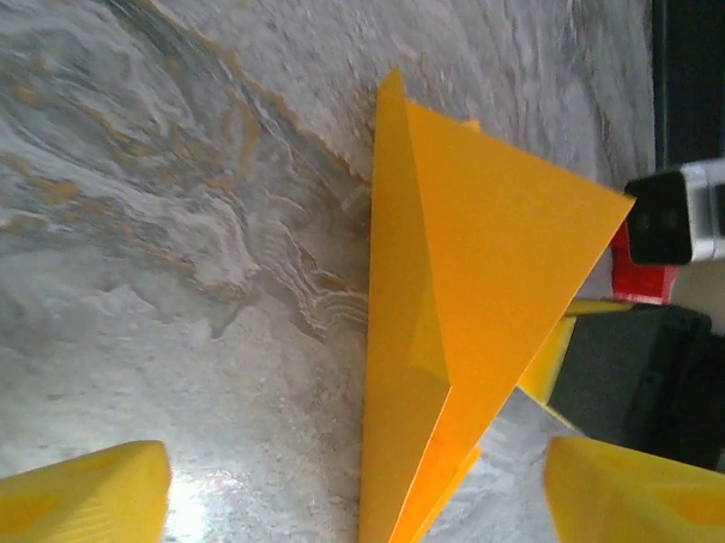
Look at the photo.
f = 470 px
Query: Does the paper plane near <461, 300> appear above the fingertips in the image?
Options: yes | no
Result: yes
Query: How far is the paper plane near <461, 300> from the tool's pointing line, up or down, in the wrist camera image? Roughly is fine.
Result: Up 1 cm
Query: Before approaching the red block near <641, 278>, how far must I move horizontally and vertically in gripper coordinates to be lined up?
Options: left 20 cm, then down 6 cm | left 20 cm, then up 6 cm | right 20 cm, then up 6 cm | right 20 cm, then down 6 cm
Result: right 20 cm, then down 6 cm
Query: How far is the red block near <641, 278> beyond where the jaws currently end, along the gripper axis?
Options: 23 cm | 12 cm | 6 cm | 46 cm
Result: 23 cm
